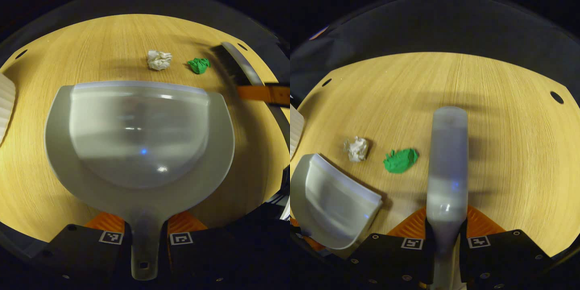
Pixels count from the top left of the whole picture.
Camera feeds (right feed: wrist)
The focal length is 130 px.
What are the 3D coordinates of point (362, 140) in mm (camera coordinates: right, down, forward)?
(-115, -10, 183)

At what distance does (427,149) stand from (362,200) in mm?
137

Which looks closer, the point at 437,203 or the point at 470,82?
the point at 437,203

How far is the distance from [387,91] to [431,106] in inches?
4.53

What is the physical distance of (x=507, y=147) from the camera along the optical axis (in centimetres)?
17.8

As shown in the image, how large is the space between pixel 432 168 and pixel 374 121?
16.7 centimetres

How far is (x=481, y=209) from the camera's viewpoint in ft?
0.47

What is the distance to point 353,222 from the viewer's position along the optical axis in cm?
14.1

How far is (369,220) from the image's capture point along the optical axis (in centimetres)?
13.7

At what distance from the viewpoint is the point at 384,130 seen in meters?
0.20

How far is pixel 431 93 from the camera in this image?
233 mm

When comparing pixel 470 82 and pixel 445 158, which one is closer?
pixel 445 158

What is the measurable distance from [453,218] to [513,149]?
0.15 meters

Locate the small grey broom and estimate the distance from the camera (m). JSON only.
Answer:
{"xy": [448, 161], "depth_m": 0.109}

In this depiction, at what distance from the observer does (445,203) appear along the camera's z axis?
0.322 ft

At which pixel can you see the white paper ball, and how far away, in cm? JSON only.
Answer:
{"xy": [356, 148], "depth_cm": 17.6}

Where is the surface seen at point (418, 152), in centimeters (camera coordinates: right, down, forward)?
(-2.4, 1.2, 18.5)

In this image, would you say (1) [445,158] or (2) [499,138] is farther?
(2) [499,138]

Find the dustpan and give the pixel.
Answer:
[331,201]

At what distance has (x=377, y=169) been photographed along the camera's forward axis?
0.18 meters
